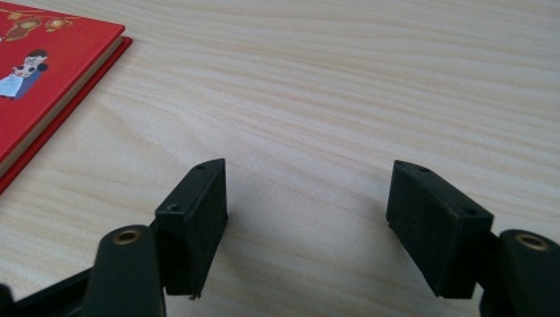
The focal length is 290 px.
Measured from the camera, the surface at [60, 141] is 12 cm away.
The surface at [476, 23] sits 17 cm from the camera.
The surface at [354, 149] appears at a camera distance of 12 cm.
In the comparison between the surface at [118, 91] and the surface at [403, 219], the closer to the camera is the surface at [403, 219].
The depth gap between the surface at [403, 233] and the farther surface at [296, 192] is 3 cm.
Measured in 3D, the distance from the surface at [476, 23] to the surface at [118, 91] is 20 cm.
